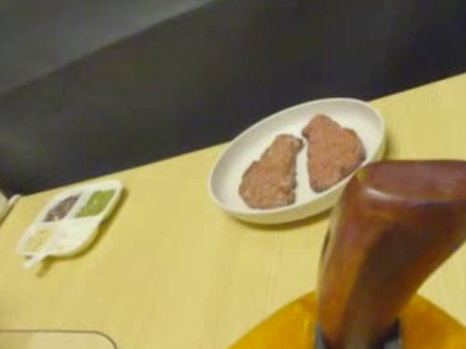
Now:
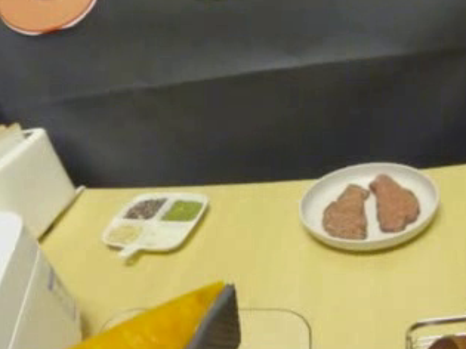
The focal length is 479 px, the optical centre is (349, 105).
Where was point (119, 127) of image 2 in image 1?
[39, 122]
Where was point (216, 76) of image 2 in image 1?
[116, 39]
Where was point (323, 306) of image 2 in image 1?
[232, 310]
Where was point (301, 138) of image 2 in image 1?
[229, 89]
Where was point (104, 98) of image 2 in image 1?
[16, 93]
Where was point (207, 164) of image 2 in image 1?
[135, 142]
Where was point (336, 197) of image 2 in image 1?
[259, 155]
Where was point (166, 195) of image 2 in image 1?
[85, 188]
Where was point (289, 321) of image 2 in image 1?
[187, 335]
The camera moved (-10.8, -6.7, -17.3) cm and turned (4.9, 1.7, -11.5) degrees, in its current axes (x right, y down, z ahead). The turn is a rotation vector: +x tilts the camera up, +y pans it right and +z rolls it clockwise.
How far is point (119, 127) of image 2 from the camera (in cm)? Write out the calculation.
In image 1: (39, 122)
Lens distortion: too large to triangulate
Depth ≈ 85.0 cm
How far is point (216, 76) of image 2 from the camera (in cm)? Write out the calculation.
In image 1: (116, 39)
Lens distortion: too large to triangulate
Depth ≈ 82.2 cm
